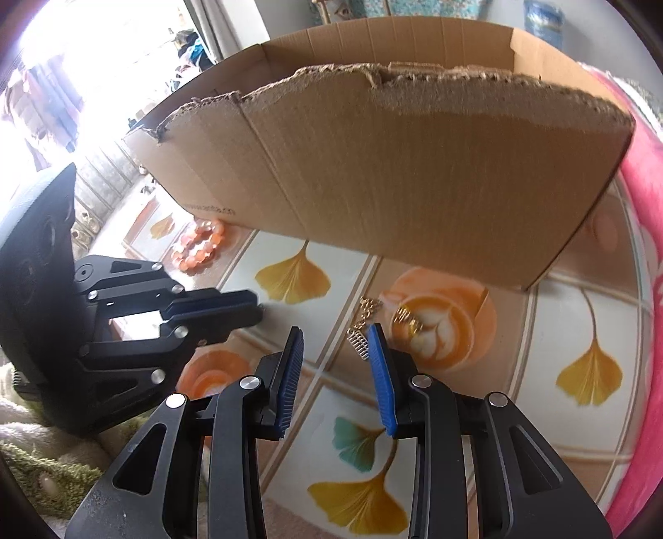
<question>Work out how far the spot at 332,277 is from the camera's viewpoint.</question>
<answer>~15.3 cm</answer>
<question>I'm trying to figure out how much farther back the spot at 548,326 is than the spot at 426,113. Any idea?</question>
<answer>~4.3 cm</answer>
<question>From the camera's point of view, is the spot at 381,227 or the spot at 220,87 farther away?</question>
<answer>the spot at 220,87</answer>
